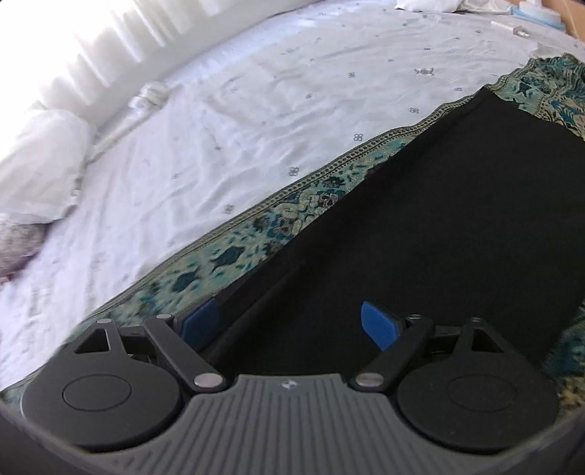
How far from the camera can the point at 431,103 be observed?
0.275 meters

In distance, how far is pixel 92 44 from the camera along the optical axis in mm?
733

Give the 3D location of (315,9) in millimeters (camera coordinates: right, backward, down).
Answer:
(92, -804, -888)

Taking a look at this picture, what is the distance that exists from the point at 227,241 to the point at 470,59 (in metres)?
0.438

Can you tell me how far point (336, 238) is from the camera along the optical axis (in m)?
0.222

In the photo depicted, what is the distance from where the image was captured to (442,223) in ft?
0.629

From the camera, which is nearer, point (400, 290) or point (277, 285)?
point (400, 290)

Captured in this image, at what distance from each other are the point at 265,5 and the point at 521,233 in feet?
4.316

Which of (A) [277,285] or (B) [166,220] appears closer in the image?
(A) [277,285]

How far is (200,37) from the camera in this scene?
3.028 ft

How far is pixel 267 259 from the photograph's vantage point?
0.227 m

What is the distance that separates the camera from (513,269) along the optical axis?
14.9cm

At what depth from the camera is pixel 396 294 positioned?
0.587ft

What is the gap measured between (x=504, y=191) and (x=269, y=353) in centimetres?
22.8

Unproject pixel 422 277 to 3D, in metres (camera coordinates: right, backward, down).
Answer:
(0.091, -0.177, 0.028)

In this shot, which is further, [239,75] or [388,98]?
[239,75]

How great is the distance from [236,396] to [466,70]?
44.3cm

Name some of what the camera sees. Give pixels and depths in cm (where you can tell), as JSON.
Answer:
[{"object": "white pillow", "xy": [38, 165]}, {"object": "blanket", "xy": [257, 109], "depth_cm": 41.9}, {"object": "pants", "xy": [442, 220], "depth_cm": 19.2}]
